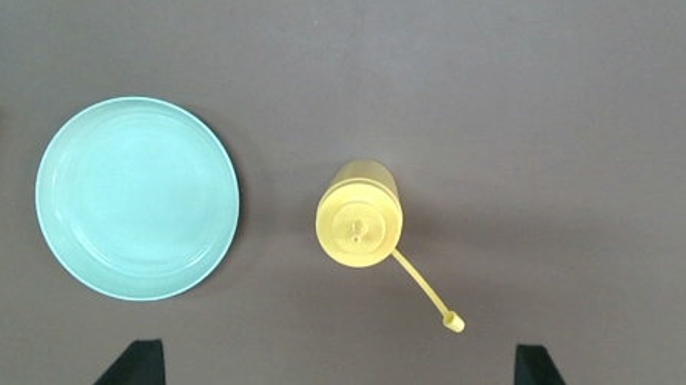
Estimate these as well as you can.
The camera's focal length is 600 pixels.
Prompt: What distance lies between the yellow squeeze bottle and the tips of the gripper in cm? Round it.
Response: 26 cm

